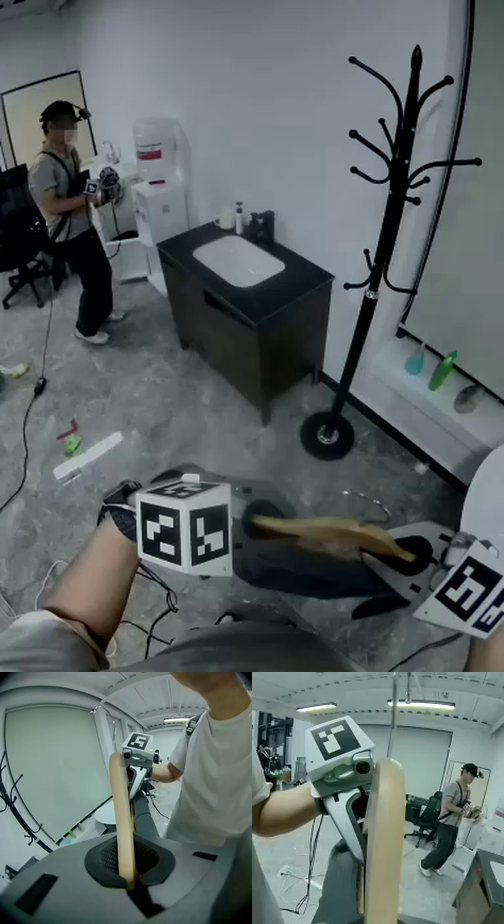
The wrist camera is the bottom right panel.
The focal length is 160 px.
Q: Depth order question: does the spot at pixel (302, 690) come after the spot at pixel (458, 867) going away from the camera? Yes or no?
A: yes
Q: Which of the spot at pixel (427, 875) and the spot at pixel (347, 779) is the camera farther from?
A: I'd go with the spot at pixel (427, 875).
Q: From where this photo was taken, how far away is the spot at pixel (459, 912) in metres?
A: Somewhere near 1.19 m.
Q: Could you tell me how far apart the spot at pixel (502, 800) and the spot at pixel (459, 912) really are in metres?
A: The distance is about 1.44 m.
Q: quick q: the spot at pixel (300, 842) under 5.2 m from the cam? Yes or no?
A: yes
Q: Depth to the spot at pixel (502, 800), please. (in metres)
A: Roughly 1.76 m from the viewpoint.
